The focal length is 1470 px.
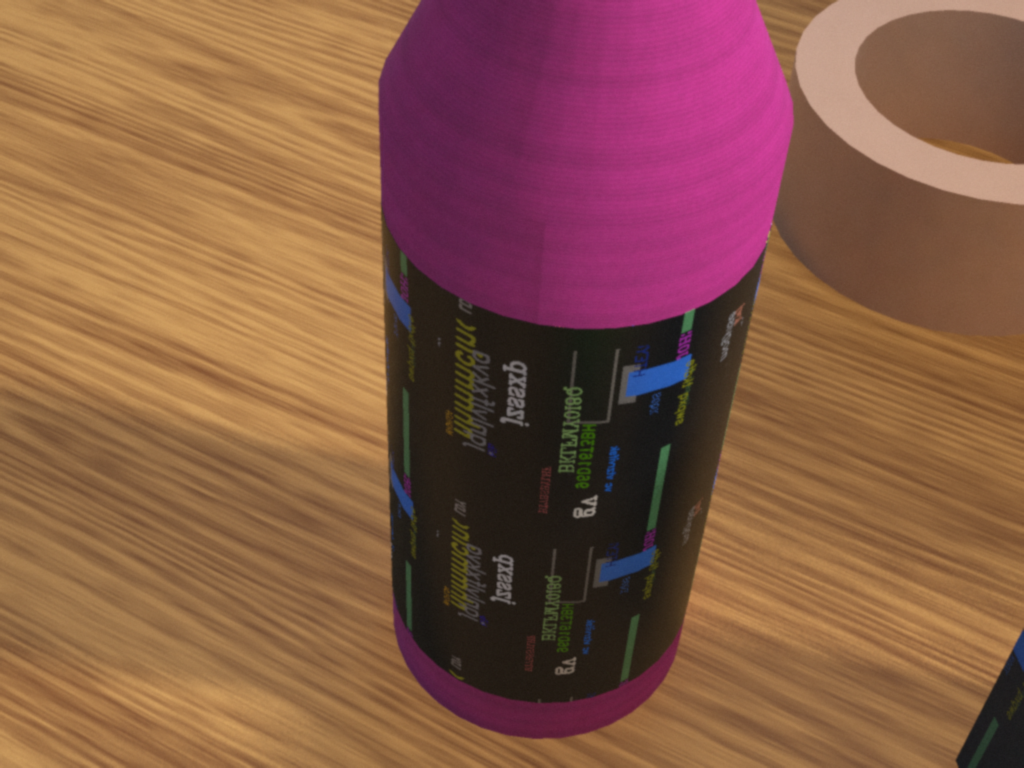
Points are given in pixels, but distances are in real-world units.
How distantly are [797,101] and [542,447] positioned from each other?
0.671 feet

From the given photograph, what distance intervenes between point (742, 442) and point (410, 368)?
0.15 meters

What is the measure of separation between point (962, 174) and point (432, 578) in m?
0.19

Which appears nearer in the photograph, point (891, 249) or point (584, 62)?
point (584, 62)

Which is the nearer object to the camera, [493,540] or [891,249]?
[493,540]

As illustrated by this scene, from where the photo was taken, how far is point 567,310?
9.03 inches

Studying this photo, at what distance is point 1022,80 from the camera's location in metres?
0.46

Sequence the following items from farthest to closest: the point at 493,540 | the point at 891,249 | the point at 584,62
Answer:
the point at 891,249
the point at 493,540
the point at 584,62

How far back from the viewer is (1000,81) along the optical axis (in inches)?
18.14

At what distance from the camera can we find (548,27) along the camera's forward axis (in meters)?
0.21

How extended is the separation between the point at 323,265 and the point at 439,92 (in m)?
0.21

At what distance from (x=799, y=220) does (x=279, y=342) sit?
15.5 cm

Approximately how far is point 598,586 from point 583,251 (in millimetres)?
87

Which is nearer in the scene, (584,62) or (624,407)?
(584,62)

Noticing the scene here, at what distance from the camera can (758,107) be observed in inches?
8.81

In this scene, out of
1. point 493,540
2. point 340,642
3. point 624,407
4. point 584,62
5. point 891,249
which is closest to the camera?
point 584,62

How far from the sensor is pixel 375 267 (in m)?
0.43

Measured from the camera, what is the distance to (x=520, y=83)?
0.695 feet

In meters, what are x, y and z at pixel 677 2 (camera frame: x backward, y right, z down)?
(-0.208, 0.024, -0.054)

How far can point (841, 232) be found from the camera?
0.42 metres

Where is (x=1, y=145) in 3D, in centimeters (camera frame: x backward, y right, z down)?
(-45.9, -16.0, -7.5)

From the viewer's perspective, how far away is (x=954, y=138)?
18.92 inches

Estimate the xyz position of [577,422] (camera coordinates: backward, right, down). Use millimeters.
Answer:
(-248, 11, 7)
